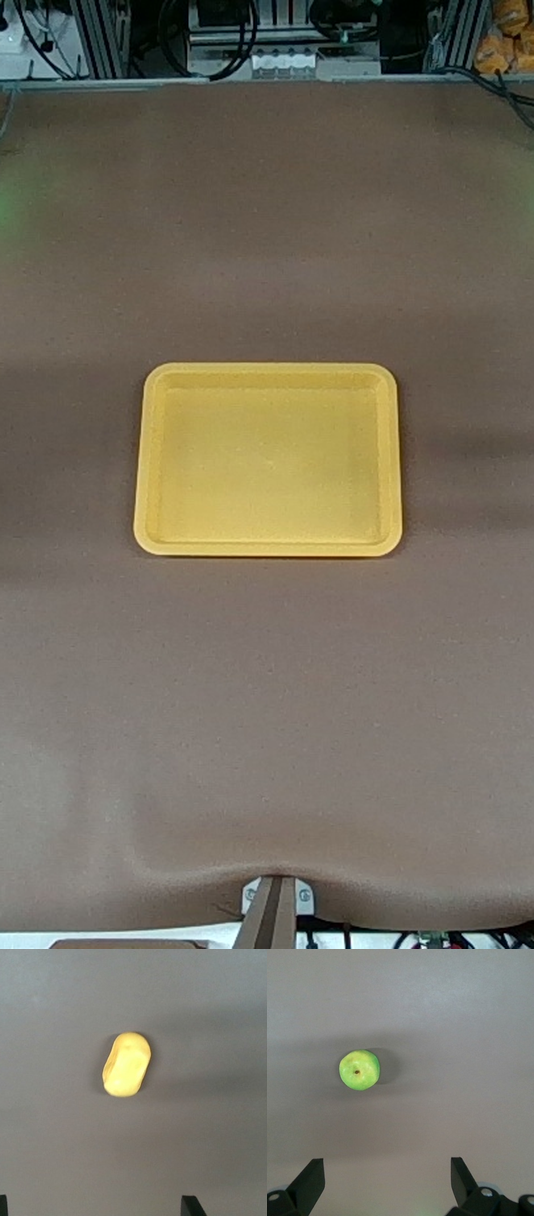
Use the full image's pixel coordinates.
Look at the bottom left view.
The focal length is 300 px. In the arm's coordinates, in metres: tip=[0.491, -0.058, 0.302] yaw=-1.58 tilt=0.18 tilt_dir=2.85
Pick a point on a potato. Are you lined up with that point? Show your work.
Potato: at (126, 1063)
Where the gripper would land: (115, 1096)
Gap right in the image ≈ 0.017 m
Gap up in the image ≈ 0.048 m
Image right, in the arm's axes = (cos(yaw), sin(yaw)) = (cos(-1.58), sin(-1.58)) = (-0.009, -1.000)
Image up, in the arm's axes = (-sin(yaw), cos(yaw)) = (1.000, -0.009)
Move = gap right × image right + gap up × image up = 0.017 × (-0.009, -1.000) + 0.048 × (1.000, -0.009) = (0.048, -0.017) m
New position = tip + move = (0.491, -0.058) + (0.048, -0.017) = (0.539, -0.075) m
Length of the move = √(0.048² + (-0.017)²) = 0.051 m
Lined up (within 0.02 m)? 0.051 ≥ 0.02, so no
